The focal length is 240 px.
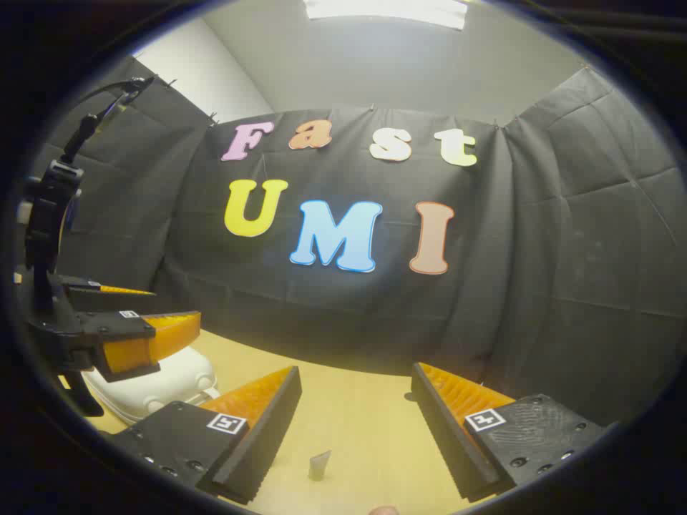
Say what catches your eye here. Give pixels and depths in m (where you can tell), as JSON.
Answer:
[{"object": "white suitcase", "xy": [162, 386]}, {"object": "table", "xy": [363, 428], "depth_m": 0.376}, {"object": "small grey tube", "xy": [318, 466]}]

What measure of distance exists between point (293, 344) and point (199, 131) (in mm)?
1610

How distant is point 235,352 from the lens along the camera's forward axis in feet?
2.124

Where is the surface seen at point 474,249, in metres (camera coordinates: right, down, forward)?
(0.499, -0.036, 0.773)

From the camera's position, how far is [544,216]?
0.579 metres

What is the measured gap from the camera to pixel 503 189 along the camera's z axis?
76.7cm

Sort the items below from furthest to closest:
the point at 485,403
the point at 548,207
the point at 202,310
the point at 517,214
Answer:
the point at 202,310
the point at 517,214
the point at 548,207
the point at 485,403

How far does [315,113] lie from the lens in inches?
40.58

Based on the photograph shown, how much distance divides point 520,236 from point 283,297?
99.1cm

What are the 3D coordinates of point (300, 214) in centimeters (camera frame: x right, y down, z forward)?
(-17.8, -20.4, 93.0)

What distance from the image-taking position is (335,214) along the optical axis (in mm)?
902

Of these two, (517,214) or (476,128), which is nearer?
(517,214)

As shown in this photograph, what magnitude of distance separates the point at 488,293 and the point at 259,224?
1.000m

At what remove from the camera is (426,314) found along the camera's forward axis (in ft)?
2.567

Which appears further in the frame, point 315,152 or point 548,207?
point 315,152

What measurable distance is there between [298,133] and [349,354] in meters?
1.202

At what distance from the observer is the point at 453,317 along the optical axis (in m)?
0.758

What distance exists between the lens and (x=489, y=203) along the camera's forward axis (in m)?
0.774
